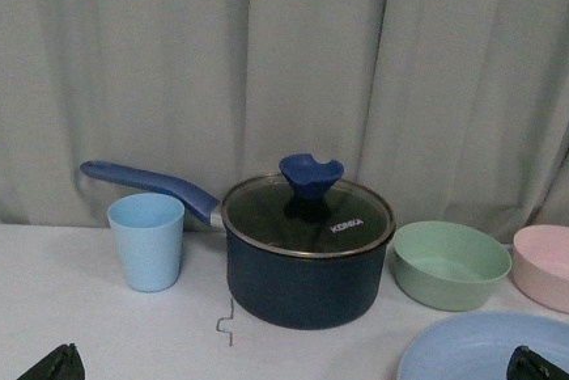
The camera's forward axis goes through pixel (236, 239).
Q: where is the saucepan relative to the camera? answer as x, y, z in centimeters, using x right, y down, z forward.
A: (7.7, 3.3, 46.7)
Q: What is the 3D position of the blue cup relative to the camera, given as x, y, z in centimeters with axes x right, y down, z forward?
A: (-8.6, 2.4, 52.9)
